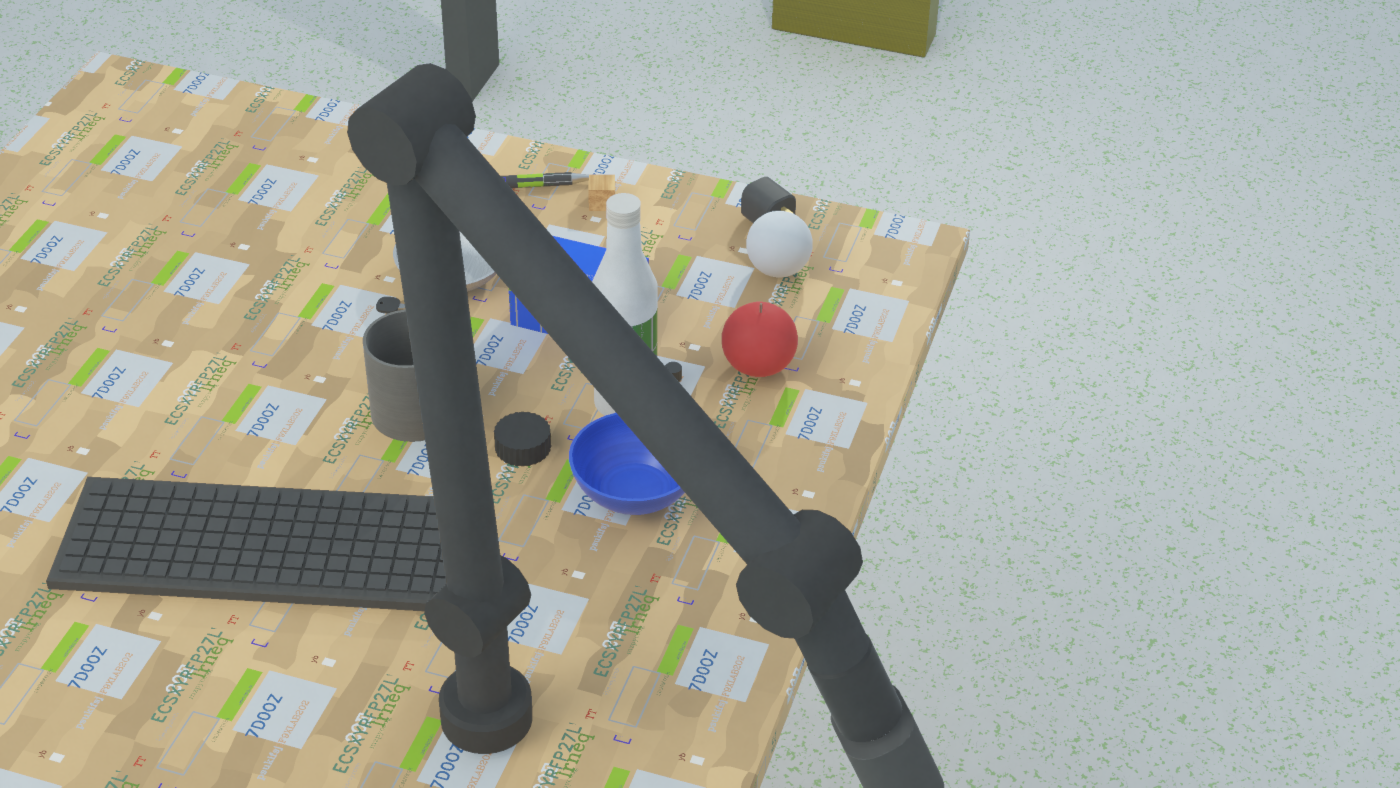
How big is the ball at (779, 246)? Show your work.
Physical size: about 6.5 cm
Endpoints: (779, 211), (779, 276)
Size in the image = 276 - 211 = 65 px
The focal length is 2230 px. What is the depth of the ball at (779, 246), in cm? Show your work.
Depth = focal length * physical size / size in the image = 2230 * 6.5 / 65 = 223.0 cm
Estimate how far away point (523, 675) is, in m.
1.807
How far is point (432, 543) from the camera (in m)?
1.939
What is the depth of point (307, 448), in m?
2.052
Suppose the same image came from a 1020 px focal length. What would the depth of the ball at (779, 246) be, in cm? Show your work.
Depth = focal length * physical size / size in the image = 1020 * 6.5 / 65 = 102.0 cm
